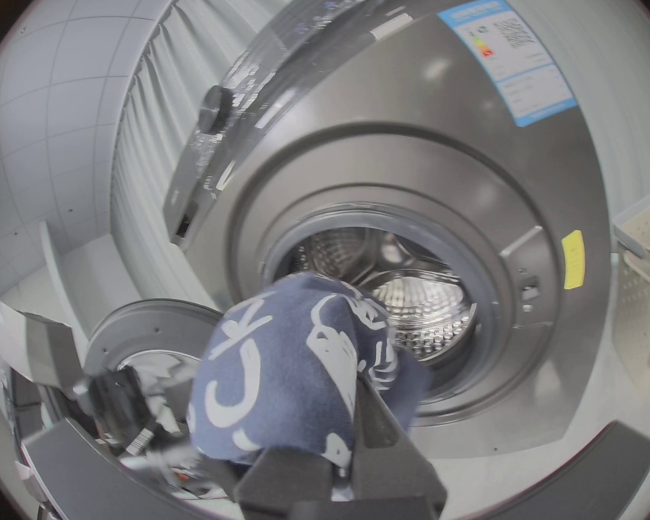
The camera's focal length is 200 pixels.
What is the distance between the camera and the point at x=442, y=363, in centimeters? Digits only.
26.2

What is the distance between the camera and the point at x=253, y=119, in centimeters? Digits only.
17.4

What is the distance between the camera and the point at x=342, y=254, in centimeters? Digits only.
55.2

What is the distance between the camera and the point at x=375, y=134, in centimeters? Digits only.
14.3

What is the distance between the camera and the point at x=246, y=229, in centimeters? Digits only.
26.2

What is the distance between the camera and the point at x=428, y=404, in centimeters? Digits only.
23.9

